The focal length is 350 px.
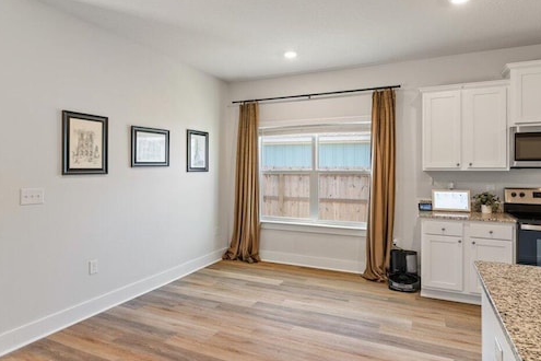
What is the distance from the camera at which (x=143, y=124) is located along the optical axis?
12.8ft

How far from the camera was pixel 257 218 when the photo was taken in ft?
17.1

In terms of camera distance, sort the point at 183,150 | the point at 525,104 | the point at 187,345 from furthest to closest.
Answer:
the point at 183,150, the point at 525,104, the point at 187,345

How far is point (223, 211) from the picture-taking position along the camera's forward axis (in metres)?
5.44

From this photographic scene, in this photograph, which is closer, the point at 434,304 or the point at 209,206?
the point at 434,304

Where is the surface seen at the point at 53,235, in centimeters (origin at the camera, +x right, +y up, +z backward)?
(-185, -47, -300)

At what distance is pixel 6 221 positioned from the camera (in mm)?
2655

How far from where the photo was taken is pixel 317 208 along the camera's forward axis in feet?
16.5

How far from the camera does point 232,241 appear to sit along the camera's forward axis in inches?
210

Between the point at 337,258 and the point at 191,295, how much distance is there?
6.62 feet

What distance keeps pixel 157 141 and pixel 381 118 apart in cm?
276

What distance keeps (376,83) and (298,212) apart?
2.08 meters

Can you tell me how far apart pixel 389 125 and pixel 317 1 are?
203 cm

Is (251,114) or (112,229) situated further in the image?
(251,114)

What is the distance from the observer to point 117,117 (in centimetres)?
357

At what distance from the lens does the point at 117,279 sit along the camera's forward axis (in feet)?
11.9

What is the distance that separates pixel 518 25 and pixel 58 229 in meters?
4.53

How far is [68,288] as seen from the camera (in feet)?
10.3

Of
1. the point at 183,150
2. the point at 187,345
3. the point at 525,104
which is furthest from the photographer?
the point at 183,150

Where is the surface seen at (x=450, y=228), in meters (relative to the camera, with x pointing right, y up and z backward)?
(1.88, -0.49, -3.63)

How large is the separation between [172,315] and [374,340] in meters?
1.83

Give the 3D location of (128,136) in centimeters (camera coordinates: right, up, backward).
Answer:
(-150, 47, -370)

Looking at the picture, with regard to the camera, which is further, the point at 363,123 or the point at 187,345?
the point at 363,123
